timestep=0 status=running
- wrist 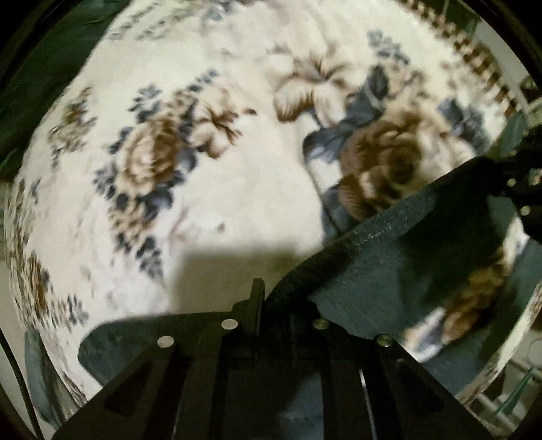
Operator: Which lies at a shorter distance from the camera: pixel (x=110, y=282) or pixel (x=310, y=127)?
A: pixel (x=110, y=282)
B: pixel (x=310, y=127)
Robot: B
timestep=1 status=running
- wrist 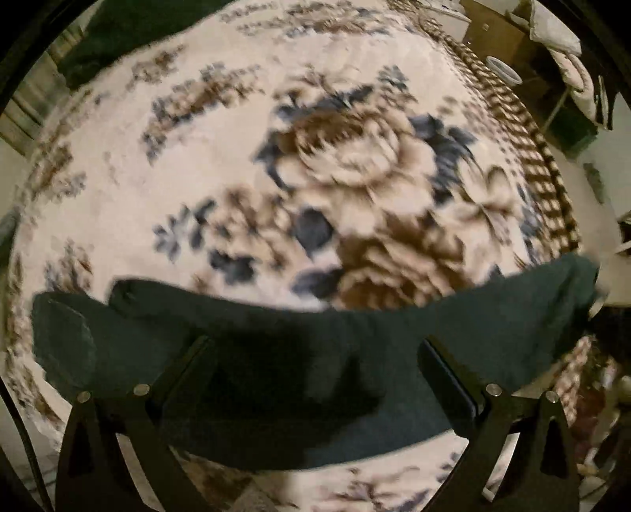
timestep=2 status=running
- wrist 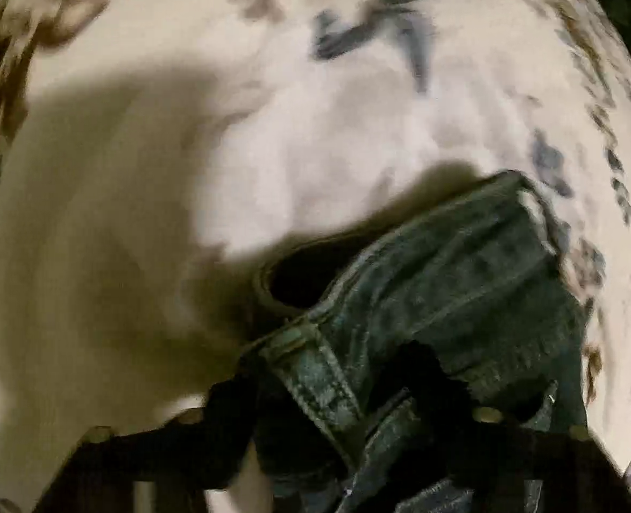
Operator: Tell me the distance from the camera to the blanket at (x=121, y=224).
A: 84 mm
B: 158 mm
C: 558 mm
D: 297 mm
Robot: A
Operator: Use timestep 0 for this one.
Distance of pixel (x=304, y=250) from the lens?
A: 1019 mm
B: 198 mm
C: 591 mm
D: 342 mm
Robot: B
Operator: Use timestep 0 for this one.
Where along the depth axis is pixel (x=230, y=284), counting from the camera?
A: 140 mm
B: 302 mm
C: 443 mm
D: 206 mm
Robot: D
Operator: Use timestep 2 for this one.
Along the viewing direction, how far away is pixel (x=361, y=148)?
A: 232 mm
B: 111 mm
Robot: B
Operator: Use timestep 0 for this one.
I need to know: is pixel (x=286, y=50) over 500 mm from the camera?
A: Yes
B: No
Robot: B
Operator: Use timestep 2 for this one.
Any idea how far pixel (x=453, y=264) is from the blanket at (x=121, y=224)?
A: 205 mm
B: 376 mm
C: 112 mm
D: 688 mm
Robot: C
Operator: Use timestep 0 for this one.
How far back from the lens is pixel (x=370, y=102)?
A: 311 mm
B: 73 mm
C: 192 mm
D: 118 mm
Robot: C
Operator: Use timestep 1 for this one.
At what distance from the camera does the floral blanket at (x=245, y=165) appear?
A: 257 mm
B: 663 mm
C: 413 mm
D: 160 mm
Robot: A
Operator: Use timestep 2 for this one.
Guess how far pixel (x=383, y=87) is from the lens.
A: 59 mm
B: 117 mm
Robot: B
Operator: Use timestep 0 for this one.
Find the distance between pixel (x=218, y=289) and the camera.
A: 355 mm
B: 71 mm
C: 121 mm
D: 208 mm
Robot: D
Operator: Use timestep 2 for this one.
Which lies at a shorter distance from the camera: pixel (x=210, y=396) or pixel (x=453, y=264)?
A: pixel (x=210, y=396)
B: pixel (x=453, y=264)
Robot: A
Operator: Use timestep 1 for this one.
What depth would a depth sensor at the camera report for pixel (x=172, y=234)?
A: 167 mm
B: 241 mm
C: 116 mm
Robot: B
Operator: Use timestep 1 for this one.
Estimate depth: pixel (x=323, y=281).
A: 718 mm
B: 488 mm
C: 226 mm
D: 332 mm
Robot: C
